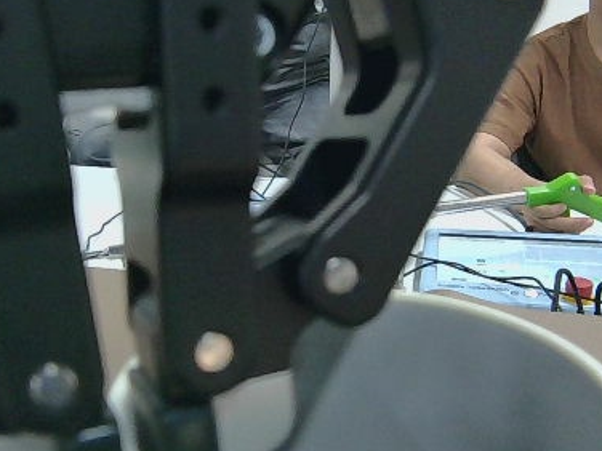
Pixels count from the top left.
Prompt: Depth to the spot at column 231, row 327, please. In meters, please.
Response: Roughly 0.100m.

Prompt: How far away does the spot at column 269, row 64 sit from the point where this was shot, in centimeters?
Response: Roughly 9.4cm.

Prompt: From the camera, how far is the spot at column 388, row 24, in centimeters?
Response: Roughly 10.7cm.

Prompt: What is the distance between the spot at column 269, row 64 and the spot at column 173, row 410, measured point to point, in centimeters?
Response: Roughly 4.9cm.

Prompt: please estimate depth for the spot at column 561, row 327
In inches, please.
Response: Roughly 24.4in.

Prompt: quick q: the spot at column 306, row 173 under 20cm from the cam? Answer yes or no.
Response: Yes.

